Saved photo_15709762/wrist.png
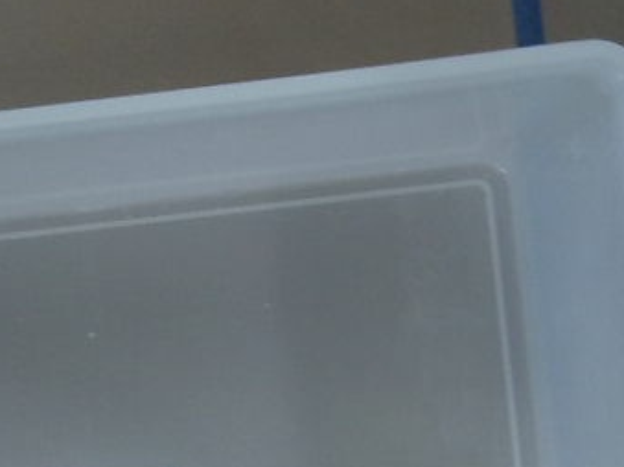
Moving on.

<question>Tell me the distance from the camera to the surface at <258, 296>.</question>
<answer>Approx. 29.9 centimeters</answer>
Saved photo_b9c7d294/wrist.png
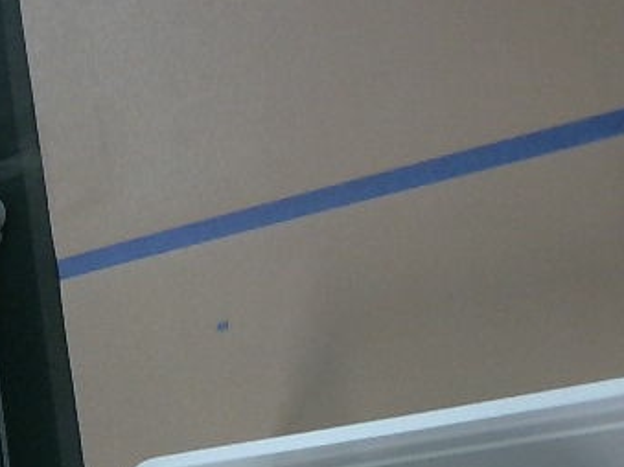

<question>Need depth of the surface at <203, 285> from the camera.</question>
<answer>Approx. 39.5 centimeters</answer>
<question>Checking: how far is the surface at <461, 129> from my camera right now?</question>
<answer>Approx. 37.6 centimeters</answer>
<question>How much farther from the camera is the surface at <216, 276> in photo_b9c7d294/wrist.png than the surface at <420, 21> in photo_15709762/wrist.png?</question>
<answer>8.2 centimeters</answer>
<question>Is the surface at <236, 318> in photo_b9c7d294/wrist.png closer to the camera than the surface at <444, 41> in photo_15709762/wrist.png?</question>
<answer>No</answer>
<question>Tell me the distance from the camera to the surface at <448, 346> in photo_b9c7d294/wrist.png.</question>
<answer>Approx. 35.9 centimeters</answer>
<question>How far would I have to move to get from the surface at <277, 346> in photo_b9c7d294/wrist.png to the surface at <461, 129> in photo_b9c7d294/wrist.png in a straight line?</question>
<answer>Approx. 12.4 centimeters</answer>
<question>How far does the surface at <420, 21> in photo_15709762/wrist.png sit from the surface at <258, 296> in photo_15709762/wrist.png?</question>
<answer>Approx. 11.3 centimeters</answer>
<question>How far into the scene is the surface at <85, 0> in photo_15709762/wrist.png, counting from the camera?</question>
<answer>Approx. 31.0 centimeters</answer>
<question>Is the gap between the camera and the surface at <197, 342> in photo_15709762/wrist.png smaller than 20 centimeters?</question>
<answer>No</answer>
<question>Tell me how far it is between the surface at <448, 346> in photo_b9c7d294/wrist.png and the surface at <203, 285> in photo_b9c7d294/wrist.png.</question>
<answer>Approx. 11.6 centimeters</answer>
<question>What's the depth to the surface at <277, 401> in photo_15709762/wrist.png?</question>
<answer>Approx. 29.5 centimeters</answer>
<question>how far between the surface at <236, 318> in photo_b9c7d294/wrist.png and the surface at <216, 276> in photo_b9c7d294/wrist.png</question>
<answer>Approx. 2.2 centimeters</answer>
